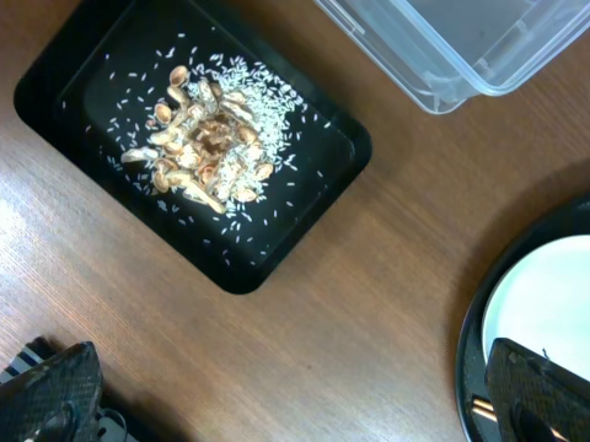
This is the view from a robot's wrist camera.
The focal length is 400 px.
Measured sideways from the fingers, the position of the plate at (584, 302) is 27.9 centimetres to the right.
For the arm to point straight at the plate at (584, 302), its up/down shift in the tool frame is 16.7 centimetres down.
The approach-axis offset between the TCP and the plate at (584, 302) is 24.1 centimetres.
